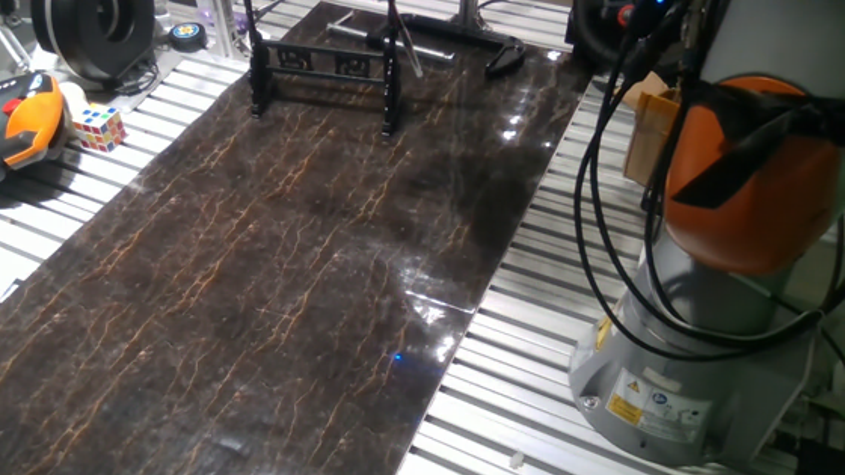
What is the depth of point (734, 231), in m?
0.493
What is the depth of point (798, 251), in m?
0.487
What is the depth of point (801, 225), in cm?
47.4
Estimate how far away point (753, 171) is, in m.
0.472
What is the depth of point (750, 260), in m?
0.498
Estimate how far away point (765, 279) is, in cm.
50.6
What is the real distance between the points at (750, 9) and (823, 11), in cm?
4.4
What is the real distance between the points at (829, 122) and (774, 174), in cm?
4.3
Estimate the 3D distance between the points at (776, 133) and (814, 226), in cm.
7.3
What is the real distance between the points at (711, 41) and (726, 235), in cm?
14.0
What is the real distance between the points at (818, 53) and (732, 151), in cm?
7.6
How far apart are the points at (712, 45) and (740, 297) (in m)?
0.188
